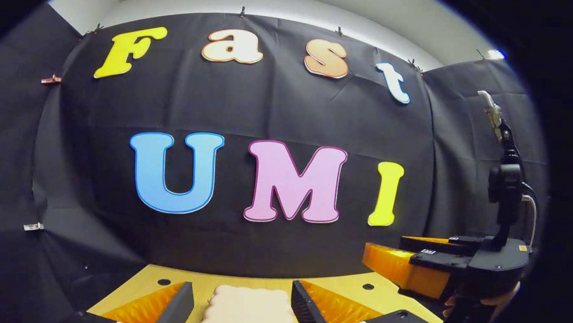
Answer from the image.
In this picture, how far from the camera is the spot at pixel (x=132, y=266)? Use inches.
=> About 25.6 in.
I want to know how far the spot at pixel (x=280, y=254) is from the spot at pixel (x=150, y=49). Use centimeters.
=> They're about 129.0 cm apart.
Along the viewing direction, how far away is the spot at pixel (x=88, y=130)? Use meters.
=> The depth is 0.600 m.
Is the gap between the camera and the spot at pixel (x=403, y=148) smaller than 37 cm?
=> No.
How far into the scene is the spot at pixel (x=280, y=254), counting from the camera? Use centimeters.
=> Approximately 77.8 cm.
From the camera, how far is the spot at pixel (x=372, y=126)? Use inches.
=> It's about 34.5 in away.
